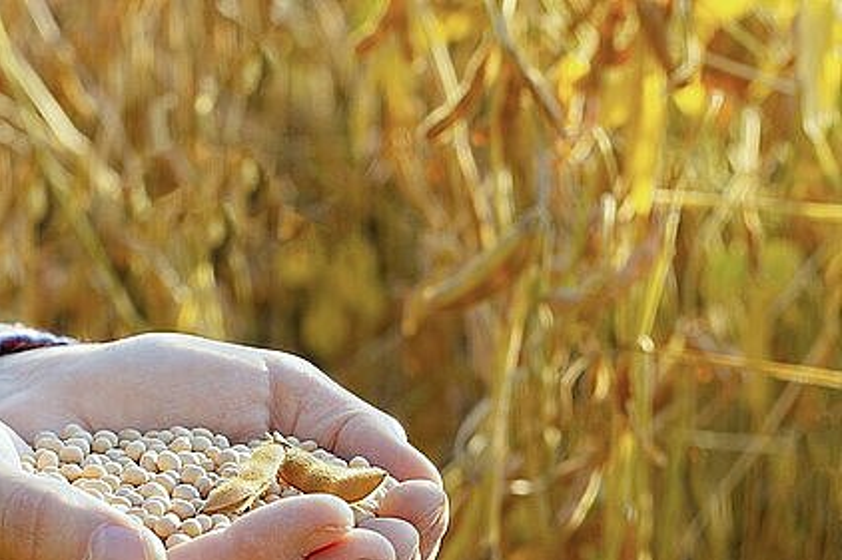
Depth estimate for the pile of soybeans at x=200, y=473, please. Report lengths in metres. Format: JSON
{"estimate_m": 0.763}

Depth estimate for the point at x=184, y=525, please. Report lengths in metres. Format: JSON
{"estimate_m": 0.733}

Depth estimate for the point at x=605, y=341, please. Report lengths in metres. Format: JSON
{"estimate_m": 0.974}

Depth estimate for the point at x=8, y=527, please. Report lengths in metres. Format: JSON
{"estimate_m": 0.667}

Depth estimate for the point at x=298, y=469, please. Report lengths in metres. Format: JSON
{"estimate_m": 0.745}

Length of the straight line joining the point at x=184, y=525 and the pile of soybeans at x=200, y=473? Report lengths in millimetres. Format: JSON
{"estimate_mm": 33}

